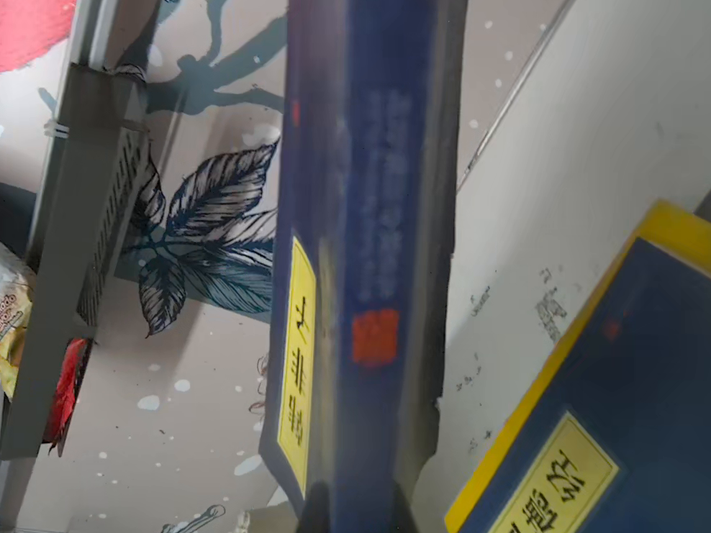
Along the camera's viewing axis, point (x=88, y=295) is 0.459 m out.
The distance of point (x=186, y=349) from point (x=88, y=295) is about 0.270 m.
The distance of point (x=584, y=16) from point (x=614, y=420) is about 0.383 m.
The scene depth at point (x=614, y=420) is 0.207 m.
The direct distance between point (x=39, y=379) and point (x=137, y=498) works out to 0.475 m.
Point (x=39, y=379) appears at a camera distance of 0.488 m.
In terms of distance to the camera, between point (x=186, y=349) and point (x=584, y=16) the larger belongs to point (x=186, y=349).
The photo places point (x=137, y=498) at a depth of 0.872 m.
